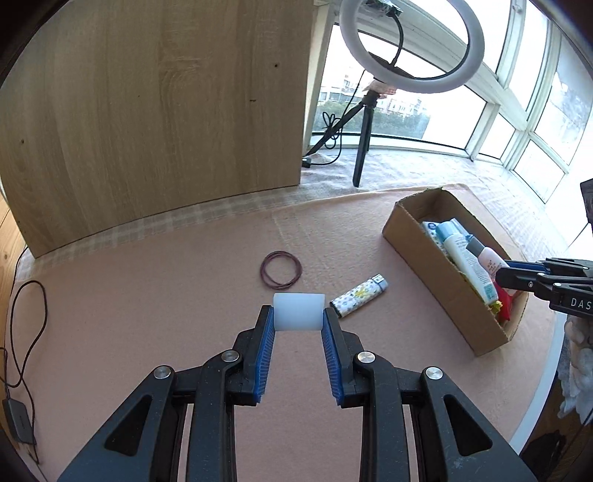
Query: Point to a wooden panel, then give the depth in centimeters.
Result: (156, 111), 21.1 centimeters
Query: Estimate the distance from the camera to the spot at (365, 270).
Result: about 29.1 centimeters
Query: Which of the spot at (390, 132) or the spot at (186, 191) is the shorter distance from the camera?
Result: the spot at (186, 191)
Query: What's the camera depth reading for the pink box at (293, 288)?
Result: No pink box in view, so I can't say.
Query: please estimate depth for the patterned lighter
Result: about 25.3 centimeters
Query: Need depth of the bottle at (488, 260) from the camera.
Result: about 14.7 centimeters
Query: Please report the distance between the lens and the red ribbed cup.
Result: I can't find the red ribbed cup in this picture.
